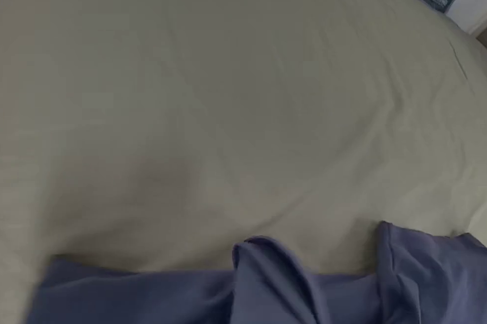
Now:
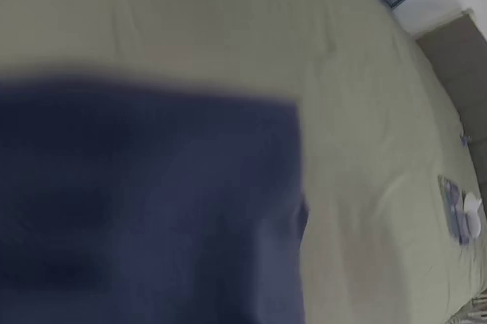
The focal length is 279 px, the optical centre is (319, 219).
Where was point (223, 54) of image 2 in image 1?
[313, 154]
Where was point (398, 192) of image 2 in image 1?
[482, 221]
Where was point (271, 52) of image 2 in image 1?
[350, 134]
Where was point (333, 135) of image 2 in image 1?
[415, 192]
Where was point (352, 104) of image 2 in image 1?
[428, 151]
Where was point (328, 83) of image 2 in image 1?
[403, 140]
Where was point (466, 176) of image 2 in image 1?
out of view
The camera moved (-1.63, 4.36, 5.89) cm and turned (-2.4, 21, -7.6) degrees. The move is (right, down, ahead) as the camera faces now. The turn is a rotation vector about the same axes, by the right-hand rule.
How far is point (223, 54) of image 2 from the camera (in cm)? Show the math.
In image 1: (313, 154)
Lens distortion: too large to triangulate
Depth by eye ≈ 17.2 cm
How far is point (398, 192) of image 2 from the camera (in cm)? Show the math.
In image 1: (482, 221)
Lens distortion: too large to triangulate
Depth by eye ≈ 35.9 cm
